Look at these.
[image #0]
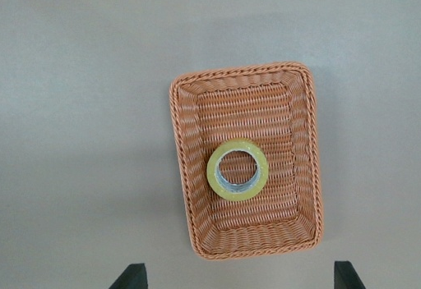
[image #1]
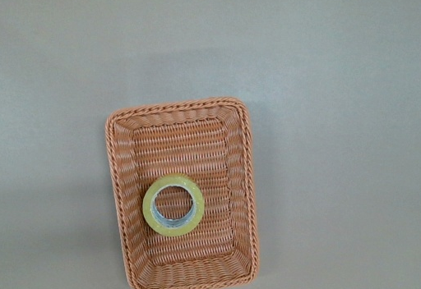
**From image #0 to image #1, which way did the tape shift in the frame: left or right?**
left

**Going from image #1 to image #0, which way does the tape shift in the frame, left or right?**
right

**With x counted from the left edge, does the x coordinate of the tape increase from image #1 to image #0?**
yes

